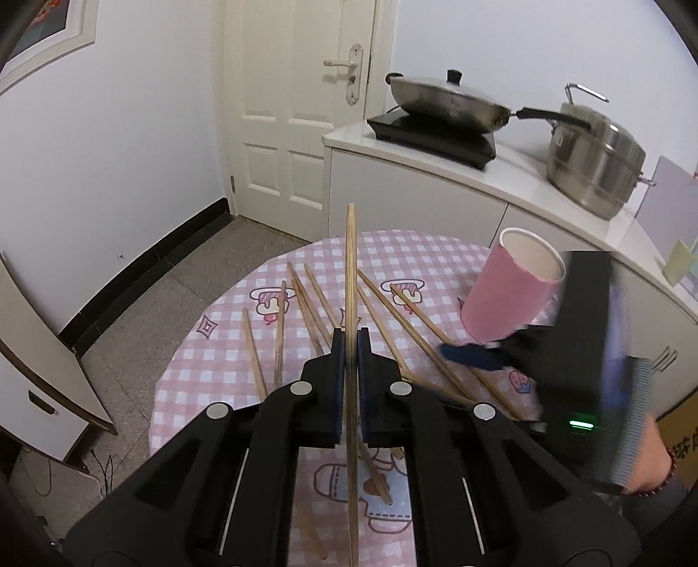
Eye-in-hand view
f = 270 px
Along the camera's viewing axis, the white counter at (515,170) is 53.5 cm out.
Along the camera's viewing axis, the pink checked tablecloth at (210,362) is 22.3 cm out.
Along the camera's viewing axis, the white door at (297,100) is 99.1 cm out.
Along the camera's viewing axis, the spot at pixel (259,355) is 23.7 cm out.
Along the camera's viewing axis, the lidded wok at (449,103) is 46.1 cm out.
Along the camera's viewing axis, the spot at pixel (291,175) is 126.6 cm out.
